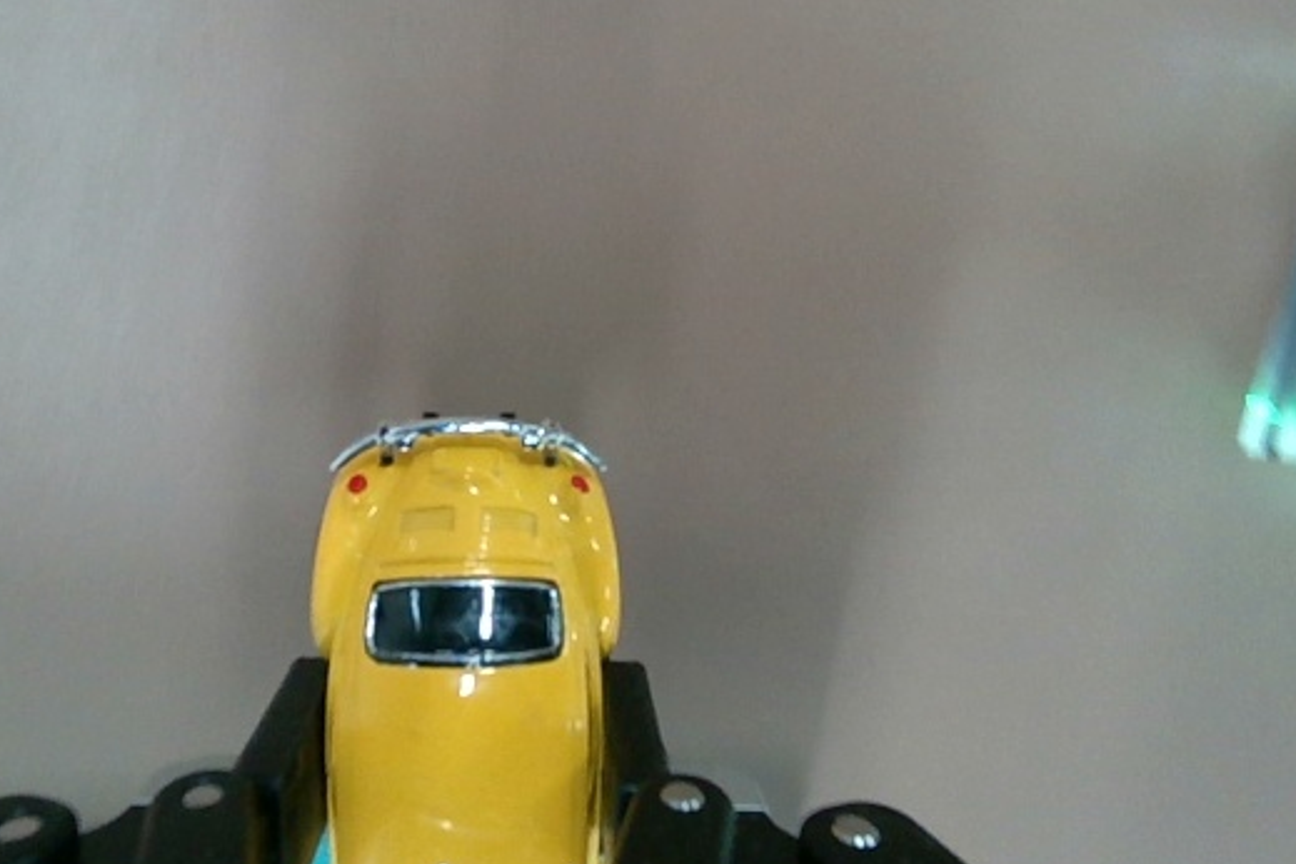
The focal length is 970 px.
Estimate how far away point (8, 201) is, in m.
0.223
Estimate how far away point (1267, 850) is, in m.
0.377
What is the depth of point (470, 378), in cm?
25.9
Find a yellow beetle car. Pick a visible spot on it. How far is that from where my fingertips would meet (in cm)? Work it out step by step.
Where the fingertips would meet: at (466, 713), depth ~ 16.4 cm
Yellow beetle car: at (465, 563), depth ~ 14.2 cm
Ahead = object depth - fingertip depth = 14.2 - 16.4 = -2.2 cm
Right of the fingertips ~ 0.1 cm
Down from the fingertips ~ -3.1 cm
Total distance = sqrt(ahead**2 + right**2 + down**2) = sqrt((-2.2)**2 + 0.1**2 + (-3.1)**2) = 3.8 cm
